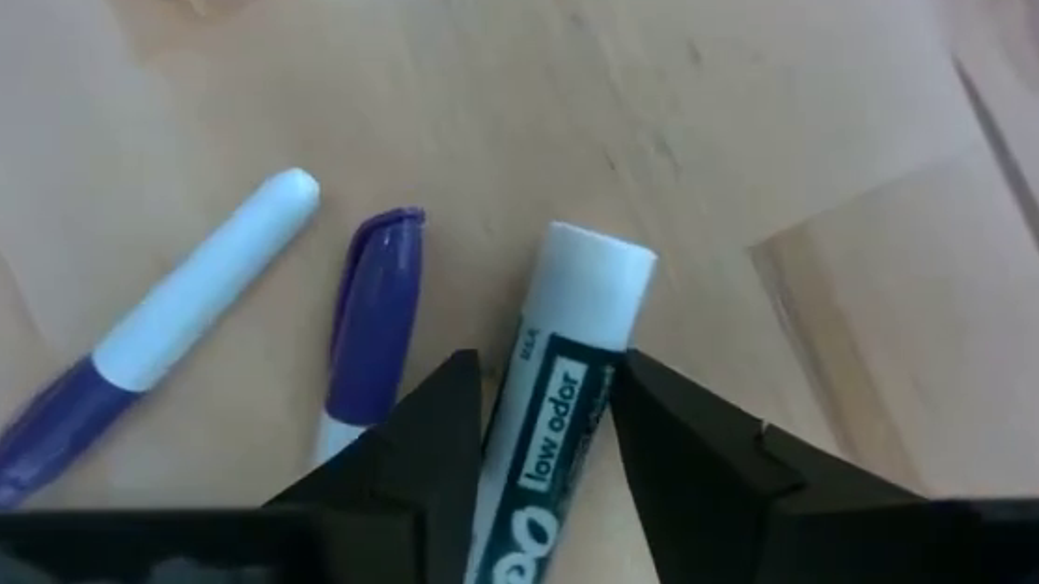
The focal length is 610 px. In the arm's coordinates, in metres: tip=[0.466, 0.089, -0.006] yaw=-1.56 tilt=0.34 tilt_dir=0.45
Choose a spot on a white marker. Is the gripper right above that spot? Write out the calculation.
White marker: at (553, 394)
Going straight down, the gripper lands at: (562, 379)
Gap right in the image ~ -0.001 m
Gap up in the image ~ 0.001 m
Image right, in the arm's axes = (cos(yaw), sin(yaw)) = (cos(-1.56), sin(-1.56)) = (0.011, -1.000)
Image up, in the arm's axes = (-sin(yaw), cos(yaw)) = (1.000, 0.011)
Move = gap right * image right + gap up * image up = -0.001 * (0.011, -1.000) + 0.001 * (1.000, 0.011) = (0.001, 0.001) m
Target = tip + move = (0.466, 0.089) + (0.001, 0.001) = (0.467, 0.090) m
Distance to move = sqrt(0.001**2 + 0.001**2) = 0.001 m
Lined up (within 0.02 m)? 0.001 < 0.02, so yes
